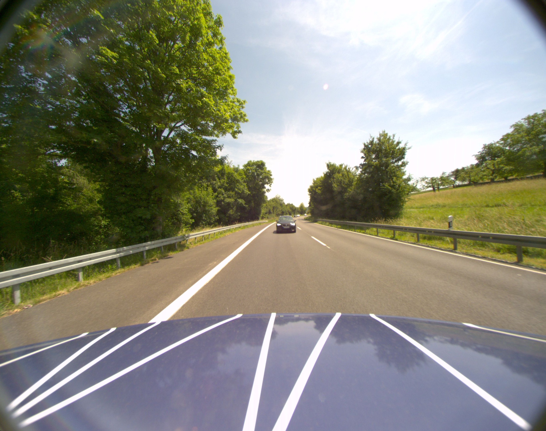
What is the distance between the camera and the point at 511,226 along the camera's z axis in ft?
30.4

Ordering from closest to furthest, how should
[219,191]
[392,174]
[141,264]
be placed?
[141,264], [392,174], [219,191]

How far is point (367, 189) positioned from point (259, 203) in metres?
25.5

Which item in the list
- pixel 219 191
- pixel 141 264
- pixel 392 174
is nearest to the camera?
pixel 141 264

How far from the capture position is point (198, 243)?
13.7 meters

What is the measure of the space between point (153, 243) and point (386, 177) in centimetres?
2167

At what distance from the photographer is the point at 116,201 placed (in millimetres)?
9273

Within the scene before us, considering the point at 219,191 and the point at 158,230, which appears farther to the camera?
the point at 219,191

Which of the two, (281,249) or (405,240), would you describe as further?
(405,240)

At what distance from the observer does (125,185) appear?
10.1 m

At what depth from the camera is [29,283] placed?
4160mm

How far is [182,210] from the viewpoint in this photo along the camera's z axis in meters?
22.9

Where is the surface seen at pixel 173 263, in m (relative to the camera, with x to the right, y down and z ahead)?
(-4.05, 1.85, 7.75)

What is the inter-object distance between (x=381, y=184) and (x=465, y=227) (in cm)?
1067

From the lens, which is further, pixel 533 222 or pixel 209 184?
pixel 209 184

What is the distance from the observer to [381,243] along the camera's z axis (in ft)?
36.3

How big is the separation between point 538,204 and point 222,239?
81.8 feet

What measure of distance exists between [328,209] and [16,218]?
4746 cm

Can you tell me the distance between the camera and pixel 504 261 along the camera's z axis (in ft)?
22.5

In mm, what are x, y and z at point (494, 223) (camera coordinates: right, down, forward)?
(11491, 318, 9996)

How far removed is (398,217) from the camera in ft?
63.1

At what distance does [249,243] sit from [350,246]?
5.75 metres

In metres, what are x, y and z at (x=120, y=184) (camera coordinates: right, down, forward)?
(-7.65, -1.63, 9.53)
